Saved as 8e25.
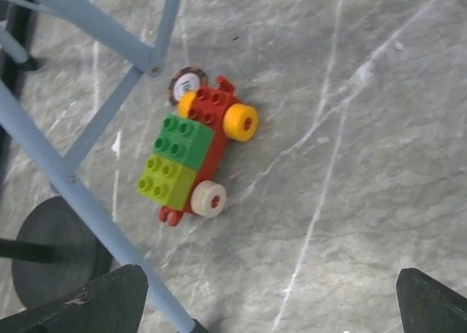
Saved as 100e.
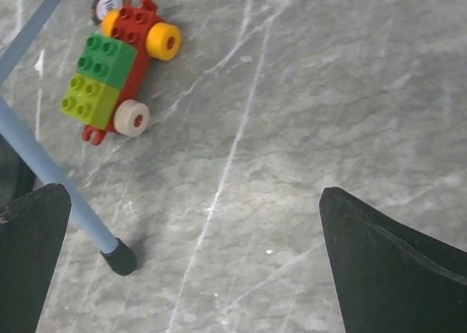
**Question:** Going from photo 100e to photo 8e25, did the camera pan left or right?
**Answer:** left

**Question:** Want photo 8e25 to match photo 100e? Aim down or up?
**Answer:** down

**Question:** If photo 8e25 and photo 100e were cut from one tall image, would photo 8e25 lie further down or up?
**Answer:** up

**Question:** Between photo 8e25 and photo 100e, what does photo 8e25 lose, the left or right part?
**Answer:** right

